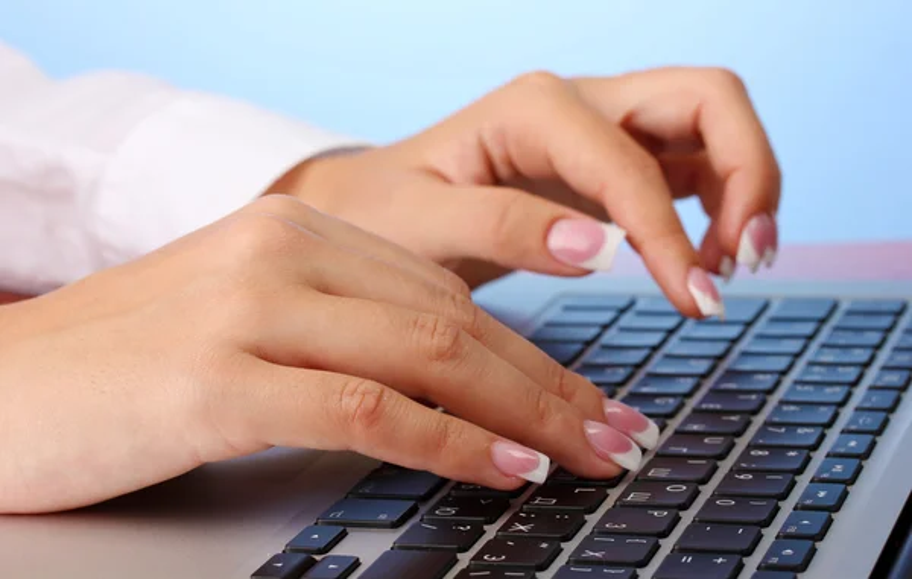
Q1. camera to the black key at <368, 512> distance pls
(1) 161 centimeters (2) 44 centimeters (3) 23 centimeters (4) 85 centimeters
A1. 2

